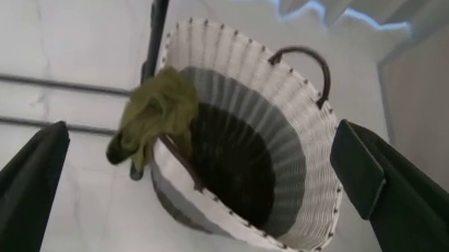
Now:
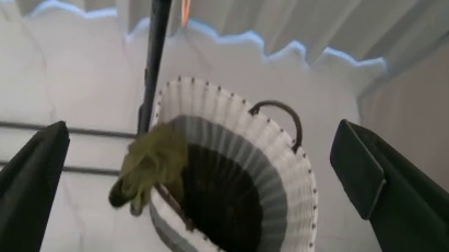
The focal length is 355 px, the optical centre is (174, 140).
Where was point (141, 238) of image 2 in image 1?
[140, 203]
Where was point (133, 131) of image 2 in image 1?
[135, 86]
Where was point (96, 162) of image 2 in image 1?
[93, 120]
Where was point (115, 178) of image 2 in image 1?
[113, 135]
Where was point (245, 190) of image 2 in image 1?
[256, 155]
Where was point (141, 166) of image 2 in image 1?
[145, 113]
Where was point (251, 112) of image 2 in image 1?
[271, 62]
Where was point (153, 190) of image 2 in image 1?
[157, 143]
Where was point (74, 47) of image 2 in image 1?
out of view
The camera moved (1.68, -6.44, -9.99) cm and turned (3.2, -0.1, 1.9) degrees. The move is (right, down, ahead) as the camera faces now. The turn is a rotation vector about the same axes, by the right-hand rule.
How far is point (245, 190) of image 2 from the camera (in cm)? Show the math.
Match in image 1: (256, 155)
Lens distortion: small
Corrected for the turn = (256, 155) rotated by (-3.2, 0.1, -1.9) degrees = (258, 172)
Parallax in y = 172 − 190 = -18 px
Pixels from centre = 172 − 140 = 32 px
Depth = (focal length × move down − pixels from centre × move ahead) ÷ parallax = (355 × (-6.44) − 32 × (-9.99)) ÷ (-18) = (-2286.2 − (-319.68)) ÷ (-18) = -1966.52 ÷ (-18) = 109.3 cm
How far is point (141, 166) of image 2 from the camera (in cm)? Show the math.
Match in image 1: (145, 113)
Lens distortion: small
Corrected for the turn = (145, 113) rotated by (-3.2, 0.1, -1.9) degrees = (145, 134)
Parallax in y = 134 − 166 = -32 px
Pixels from centre = 134 − 140 = -6 px
Depth = (focal length × move down − pixels from centre × move ahead) ÷ parallax = (355 × (-6.44) − (-6) × (-9.99)) ÷ (-32) = (-2286.2 − 59.94) ÷ (-32) = -2346.14 ÷ (-32) = 73.3 cm
